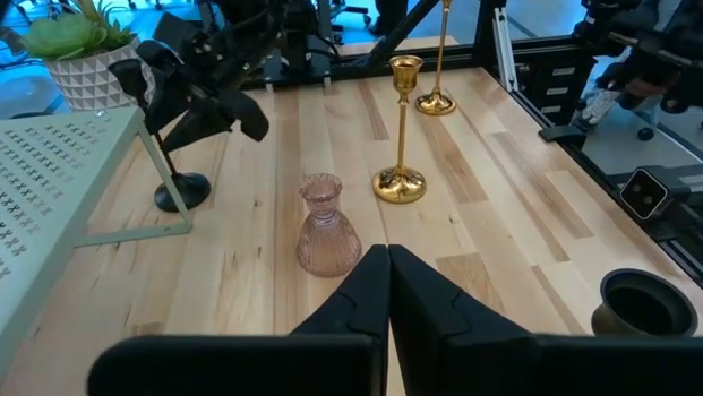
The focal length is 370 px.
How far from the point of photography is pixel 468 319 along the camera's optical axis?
6.3cm

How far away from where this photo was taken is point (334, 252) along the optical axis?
36.8cm

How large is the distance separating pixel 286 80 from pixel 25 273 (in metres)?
0.554

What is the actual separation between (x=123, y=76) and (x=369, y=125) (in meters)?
0.338

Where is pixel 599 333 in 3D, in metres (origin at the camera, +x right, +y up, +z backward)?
(0.106, -0.058, -0.154)

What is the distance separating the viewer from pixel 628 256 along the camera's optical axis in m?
0.368

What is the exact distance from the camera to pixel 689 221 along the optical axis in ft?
1.151

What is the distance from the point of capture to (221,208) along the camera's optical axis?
0.455 metres

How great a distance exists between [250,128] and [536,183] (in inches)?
13.85

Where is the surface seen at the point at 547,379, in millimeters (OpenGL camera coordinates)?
(19, -18, -36)

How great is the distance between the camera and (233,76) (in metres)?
0.409

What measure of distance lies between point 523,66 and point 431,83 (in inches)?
8.26

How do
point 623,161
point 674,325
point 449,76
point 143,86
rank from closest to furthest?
point 674,325, point 143,86, point 449,76, point 623,161

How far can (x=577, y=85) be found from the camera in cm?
76.5

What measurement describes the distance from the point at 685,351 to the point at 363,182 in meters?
0.446

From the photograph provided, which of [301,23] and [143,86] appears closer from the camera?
[143,86]

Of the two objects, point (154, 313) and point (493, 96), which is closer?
point (154, 313)

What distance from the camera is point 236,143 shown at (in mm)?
565

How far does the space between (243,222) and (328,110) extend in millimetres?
276

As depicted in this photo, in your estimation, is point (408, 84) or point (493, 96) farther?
point (493, 96)

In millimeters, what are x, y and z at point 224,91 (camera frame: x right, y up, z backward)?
(-138, 117, -401)

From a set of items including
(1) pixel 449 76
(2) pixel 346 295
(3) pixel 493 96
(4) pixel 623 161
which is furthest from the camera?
(4) pixel 623 161

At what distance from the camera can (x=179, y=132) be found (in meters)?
0.400
